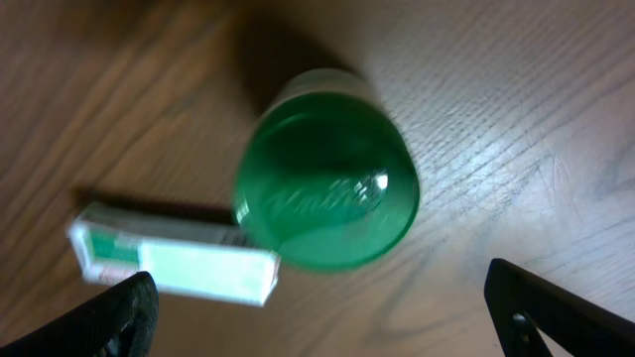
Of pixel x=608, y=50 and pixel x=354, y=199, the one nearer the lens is pixel x=354, y=199.
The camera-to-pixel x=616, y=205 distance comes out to 0.20 meters.
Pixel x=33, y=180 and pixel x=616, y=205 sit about 0.38 meters from each other.
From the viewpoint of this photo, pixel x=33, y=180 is 0.21 meters away.
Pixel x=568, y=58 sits 0.17 meters from the camera.
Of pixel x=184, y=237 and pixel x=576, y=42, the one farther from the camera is pixel x=184, y=237.
